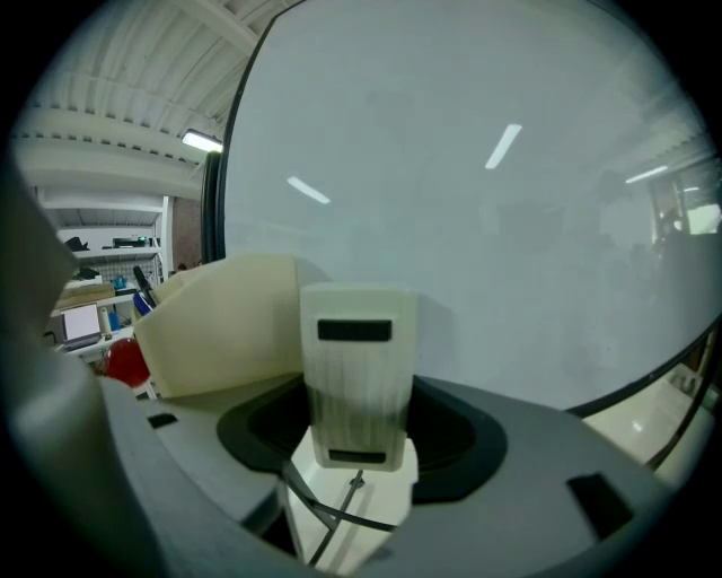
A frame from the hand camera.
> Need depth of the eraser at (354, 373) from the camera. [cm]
7.0
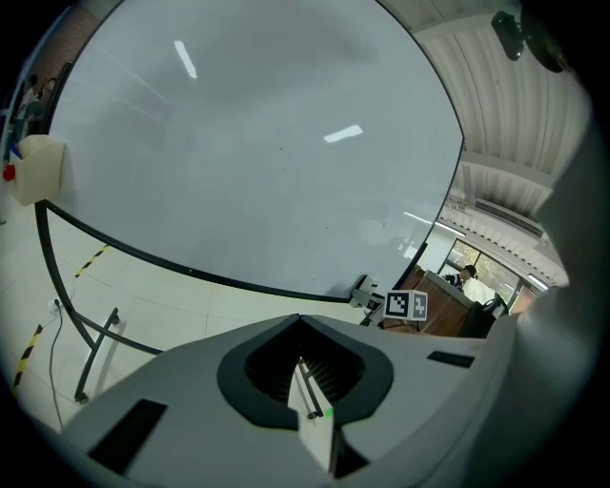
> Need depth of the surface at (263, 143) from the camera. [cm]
19.8
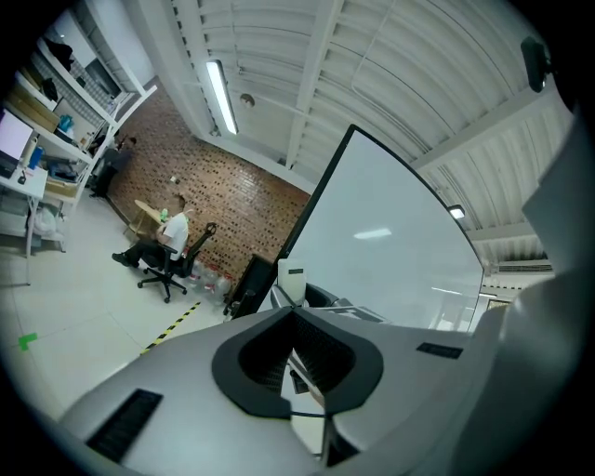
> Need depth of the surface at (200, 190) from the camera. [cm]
233.0
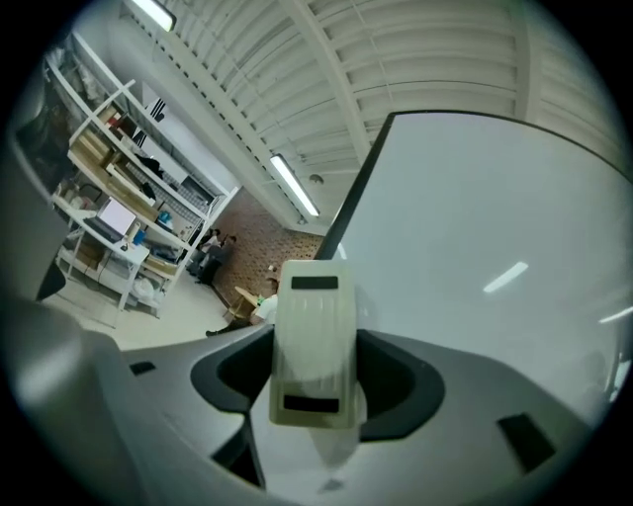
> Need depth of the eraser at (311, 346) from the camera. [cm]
8.7
